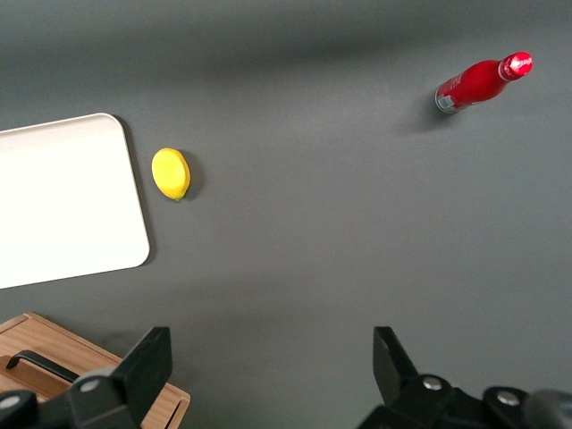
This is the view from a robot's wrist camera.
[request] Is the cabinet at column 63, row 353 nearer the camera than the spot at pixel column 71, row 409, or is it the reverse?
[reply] The spot at pixel column 71, row 409 is nearer the lens.
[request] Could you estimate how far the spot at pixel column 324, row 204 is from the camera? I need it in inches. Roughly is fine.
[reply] Approximately 24 inches.
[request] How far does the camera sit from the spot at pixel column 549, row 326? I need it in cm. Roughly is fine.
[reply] About 63 centimeters from the camera.
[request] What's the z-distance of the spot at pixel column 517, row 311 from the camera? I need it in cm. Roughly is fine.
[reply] 63 centimeters from the camera.
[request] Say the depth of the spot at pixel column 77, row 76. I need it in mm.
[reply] Somewhere near 577 millimeters.
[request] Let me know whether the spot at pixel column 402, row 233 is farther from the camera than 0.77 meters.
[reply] no
